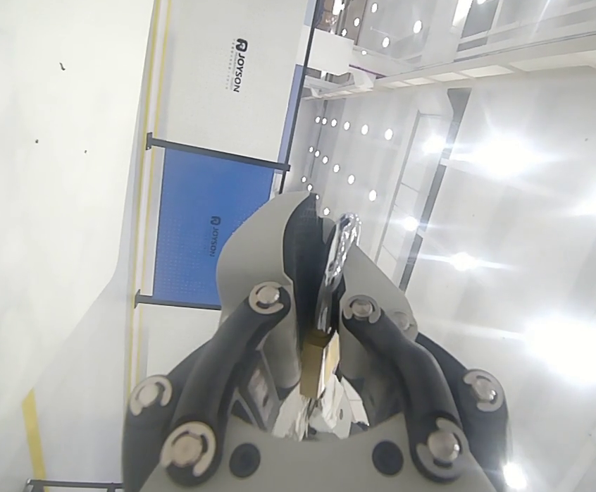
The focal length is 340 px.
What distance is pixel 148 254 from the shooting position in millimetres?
3338

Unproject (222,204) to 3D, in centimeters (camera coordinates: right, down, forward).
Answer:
(-70.2, -39.3, 320.6)

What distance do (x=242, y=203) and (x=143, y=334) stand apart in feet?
5.71

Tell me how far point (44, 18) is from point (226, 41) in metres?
2.83

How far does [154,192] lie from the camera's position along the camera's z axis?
122.82 inches

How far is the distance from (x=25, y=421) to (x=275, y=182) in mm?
2327

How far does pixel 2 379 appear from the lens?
299mm

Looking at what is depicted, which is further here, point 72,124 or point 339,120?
point 339,120

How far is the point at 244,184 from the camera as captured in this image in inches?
123.68

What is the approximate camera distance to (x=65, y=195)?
351 millimetres

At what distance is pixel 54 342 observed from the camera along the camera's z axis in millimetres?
404

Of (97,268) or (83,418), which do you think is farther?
(83,418)

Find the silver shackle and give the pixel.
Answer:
(338, 259)

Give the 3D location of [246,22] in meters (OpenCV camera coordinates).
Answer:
(-0.416, -1.760, 2.581)

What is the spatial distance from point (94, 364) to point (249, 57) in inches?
104.34

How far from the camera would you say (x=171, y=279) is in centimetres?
345.9

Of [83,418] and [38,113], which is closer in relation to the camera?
[38,113]

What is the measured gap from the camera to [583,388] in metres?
3.85
